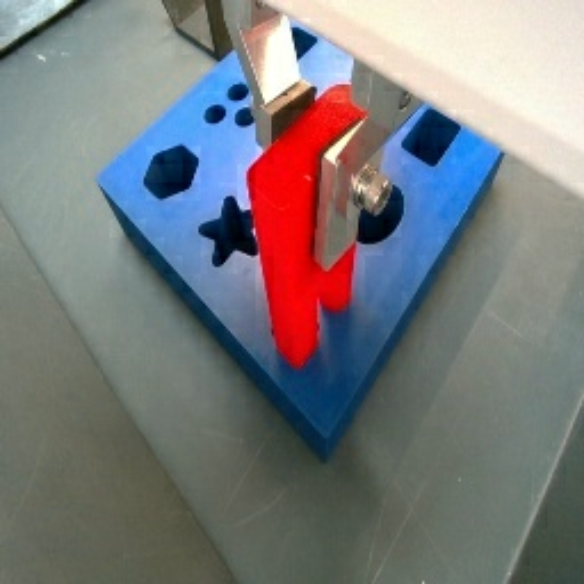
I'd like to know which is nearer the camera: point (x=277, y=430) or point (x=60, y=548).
point (x=60, y=548)
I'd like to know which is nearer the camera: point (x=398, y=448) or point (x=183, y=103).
point (x=398, y=448)
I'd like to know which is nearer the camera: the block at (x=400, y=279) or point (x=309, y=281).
point (x=309, y=281)
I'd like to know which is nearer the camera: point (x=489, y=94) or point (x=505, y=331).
point (x=489, y=94)
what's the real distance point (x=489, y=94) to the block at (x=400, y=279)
0.161 m
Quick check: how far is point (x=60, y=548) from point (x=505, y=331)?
0.284 m
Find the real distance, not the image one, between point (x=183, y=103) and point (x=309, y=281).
0.205 m
